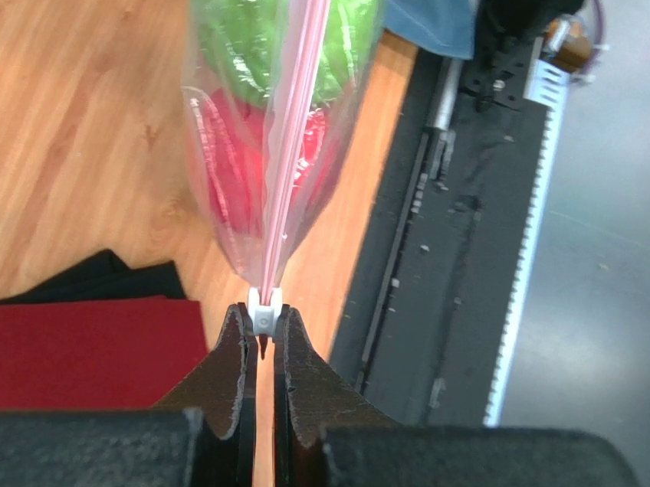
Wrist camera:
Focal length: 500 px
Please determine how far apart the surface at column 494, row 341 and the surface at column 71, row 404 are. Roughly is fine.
36 centimetres
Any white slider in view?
yes
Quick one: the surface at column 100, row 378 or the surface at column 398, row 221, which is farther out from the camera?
the surface at column 398, row 221
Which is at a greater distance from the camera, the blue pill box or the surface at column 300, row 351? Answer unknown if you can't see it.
unknown
